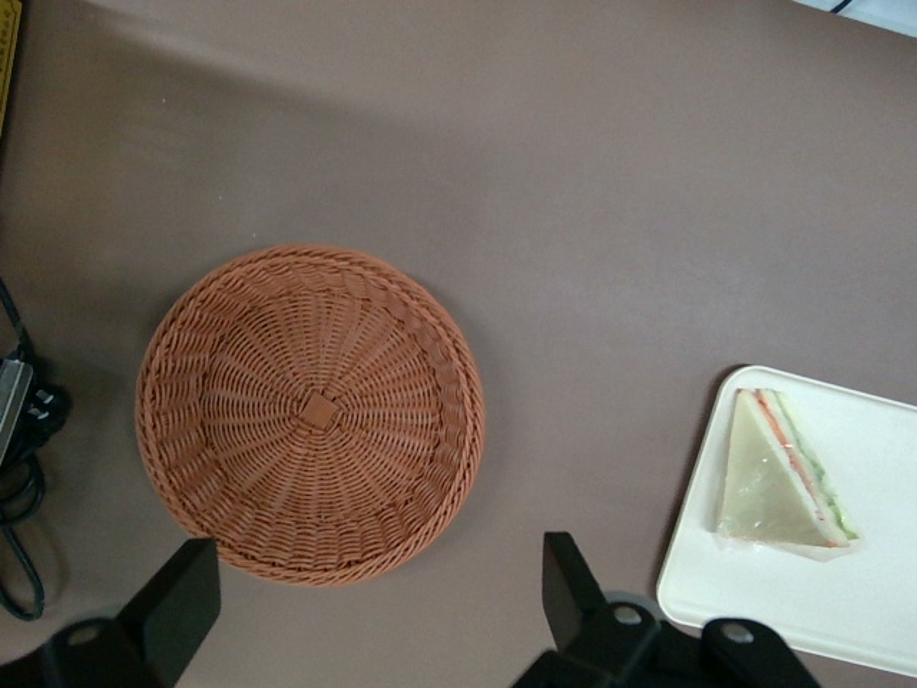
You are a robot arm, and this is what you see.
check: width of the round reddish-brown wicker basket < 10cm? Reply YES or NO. NO
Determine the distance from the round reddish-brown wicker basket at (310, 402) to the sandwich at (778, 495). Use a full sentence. A straight line from the round reddish-brown wicker basket at (310, 402) to the sandwich at (778, 495) would be 43.4cm long.
